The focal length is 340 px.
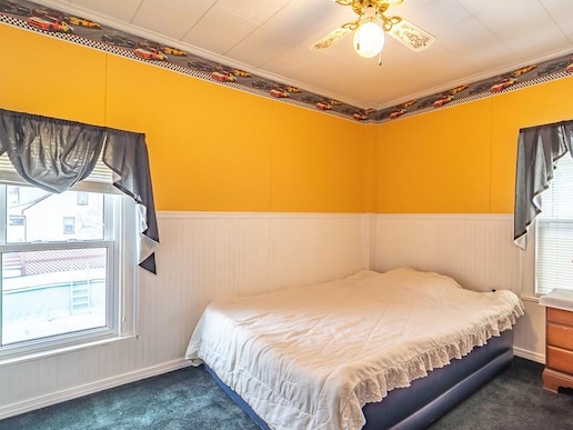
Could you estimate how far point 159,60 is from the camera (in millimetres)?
2722

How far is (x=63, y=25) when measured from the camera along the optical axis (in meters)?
2.34

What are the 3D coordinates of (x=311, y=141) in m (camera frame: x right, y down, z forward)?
(0.28, -0.79, 3.69)

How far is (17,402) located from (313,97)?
3497 millimetres

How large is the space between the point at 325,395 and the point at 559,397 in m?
1.95

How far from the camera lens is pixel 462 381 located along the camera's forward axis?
7.07ft

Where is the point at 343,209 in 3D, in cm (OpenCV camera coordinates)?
(69, -6, 398)

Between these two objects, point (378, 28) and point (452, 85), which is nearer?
point (378, 28)

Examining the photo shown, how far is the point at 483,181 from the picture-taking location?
10.4ft

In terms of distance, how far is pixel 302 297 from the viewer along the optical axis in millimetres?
2981

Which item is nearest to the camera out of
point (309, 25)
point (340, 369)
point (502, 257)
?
point (340, 369)

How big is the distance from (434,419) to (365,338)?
66 centimetres

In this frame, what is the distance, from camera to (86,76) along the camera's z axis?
7.97 feet

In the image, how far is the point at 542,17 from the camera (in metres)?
2.24

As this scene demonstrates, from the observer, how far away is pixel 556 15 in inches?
87.1

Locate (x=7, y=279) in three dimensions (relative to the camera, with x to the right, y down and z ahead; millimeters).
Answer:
(-1775, 415, 2212)

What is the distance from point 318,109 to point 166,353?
2829 millimetres

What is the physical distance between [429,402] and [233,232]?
6.58 ft

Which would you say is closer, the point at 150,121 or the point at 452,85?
the point at 150,121

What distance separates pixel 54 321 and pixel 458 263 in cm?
349

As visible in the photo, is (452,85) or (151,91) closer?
(151,91)

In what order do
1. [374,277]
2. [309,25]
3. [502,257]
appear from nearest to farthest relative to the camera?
[309,25] → [502,257] → [374,277]

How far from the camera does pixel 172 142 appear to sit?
277cm
